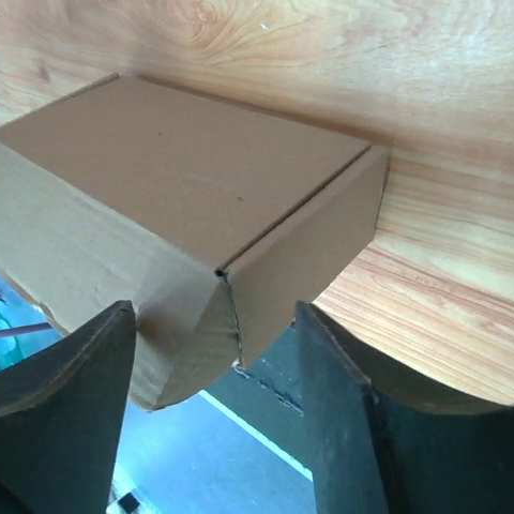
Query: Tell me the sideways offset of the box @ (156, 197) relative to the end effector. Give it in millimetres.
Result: 15 to the left
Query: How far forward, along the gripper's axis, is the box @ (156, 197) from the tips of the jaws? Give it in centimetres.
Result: 4
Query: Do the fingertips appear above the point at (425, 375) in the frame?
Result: yes
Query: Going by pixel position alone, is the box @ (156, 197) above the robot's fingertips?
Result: yes
